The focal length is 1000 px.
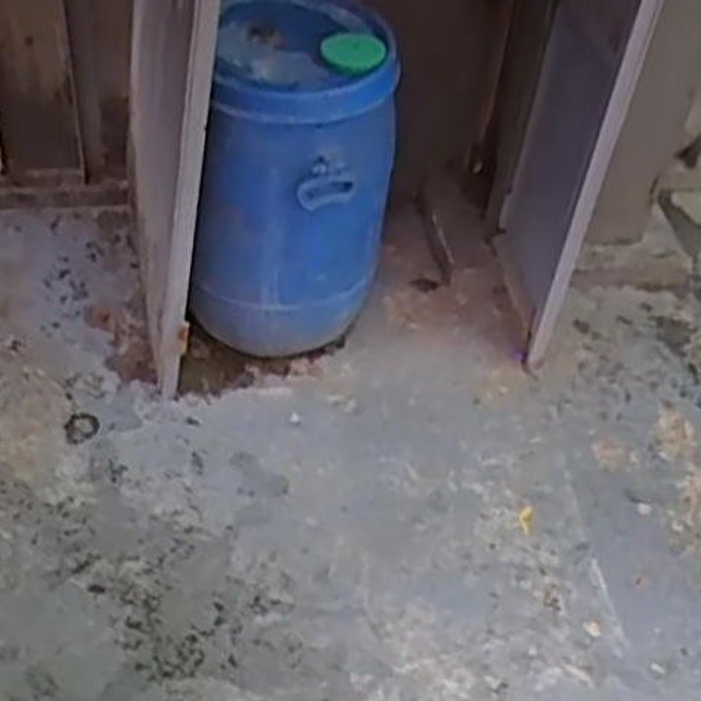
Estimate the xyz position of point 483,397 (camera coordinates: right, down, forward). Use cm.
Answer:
(24.0, 8.6, 179.7)

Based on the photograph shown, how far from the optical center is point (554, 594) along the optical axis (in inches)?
60.72

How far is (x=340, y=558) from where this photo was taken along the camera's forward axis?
5.072 feet

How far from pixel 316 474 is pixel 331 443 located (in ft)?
0.21

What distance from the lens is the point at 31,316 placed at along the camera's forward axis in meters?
1.82

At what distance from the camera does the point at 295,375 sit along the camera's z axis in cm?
179.3

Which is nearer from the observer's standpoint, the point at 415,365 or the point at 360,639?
the point at 360,639

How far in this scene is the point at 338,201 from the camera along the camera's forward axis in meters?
1.52

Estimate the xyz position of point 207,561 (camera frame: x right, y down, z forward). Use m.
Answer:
(-0.220, 0.324, 1.519)

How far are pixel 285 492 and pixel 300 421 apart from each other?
0.475 ft

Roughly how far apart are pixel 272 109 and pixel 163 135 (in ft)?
0.72

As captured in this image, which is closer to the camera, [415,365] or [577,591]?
[577,591]

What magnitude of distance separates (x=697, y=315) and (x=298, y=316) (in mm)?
865

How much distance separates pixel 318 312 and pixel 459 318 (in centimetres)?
35.0

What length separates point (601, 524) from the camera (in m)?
1.65

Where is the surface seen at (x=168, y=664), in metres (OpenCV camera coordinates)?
(-0.256, 0.443, 1.390)

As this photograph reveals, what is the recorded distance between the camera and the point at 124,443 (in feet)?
5.43

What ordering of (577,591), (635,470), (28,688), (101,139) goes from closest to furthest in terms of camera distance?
(28,688), (577,591), (635,470), (101,139)

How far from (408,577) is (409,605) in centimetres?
4.6

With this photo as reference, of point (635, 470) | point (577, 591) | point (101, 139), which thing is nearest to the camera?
point (577, 591)

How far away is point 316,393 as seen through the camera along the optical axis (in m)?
1.77

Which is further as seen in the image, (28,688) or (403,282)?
(403,282)

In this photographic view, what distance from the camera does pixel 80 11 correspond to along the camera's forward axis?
5.861 ft
